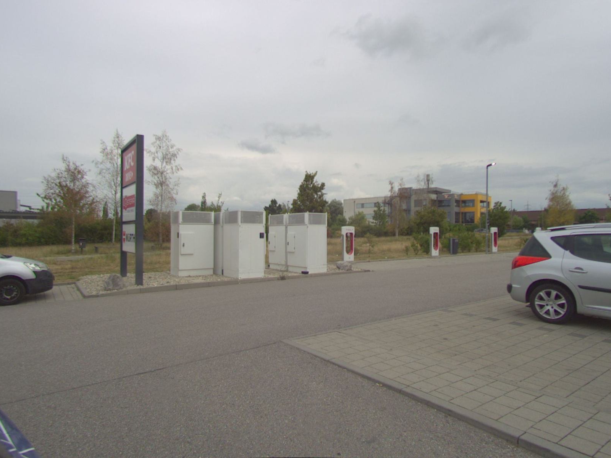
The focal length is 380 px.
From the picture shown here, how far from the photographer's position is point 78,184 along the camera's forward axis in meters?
26.6

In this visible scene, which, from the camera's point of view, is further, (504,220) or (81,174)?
(504,220)

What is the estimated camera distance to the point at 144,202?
10996 millimetres

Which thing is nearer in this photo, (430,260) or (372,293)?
(372,293)

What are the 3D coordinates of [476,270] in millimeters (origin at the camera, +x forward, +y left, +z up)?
(16396, -7270, -1712)

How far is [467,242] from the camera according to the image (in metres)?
29.3

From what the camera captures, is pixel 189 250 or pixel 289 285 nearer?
pixel 289 285

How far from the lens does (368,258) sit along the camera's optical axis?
23736 mm

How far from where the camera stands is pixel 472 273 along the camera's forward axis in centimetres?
1482

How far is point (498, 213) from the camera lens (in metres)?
56.2

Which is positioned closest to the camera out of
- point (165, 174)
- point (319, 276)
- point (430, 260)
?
point (319, 276)

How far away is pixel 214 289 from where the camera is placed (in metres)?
11.5

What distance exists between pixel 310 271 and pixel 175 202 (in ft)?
68.1

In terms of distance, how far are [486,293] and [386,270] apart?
26.7ft

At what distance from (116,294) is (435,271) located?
1206 cm

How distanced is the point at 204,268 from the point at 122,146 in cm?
2172

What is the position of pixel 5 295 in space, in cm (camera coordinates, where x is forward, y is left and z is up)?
(883, 705, -153)

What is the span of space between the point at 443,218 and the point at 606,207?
65.0 feet

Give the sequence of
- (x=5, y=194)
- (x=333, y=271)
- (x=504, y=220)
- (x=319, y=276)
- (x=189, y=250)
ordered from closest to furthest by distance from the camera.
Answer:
(x=189, y=250), (x=319, y=276), (x=333, y=271), (x=504, y=220), (x=5, y=194)

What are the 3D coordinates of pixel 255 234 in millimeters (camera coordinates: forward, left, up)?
(12836, 1689, -171)

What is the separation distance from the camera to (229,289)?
36.9ft

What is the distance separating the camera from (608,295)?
541 centimetres

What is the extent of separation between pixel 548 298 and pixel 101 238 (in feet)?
120
